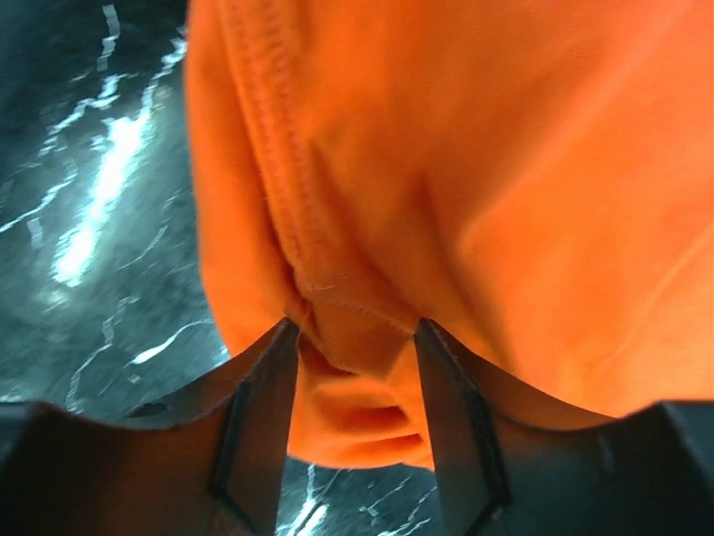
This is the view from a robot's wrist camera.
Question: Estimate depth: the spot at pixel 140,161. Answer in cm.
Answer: 15.3 centimeters, roughly.

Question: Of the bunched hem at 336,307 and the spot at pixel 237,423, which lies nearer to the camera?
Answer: That's the spot at pixel 237,423.

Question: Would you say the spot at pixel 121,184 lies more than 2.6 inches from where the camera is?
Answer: yes

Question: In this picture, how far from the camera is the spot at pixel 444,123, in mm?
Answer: I'd say 141 millimeters.

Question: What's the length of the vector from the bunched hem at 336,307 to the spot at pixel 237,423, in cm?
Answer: roughly 7.5 centimeters

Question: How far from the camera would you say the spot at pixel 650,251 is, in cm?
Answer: Depth: 15.4 centimeters.

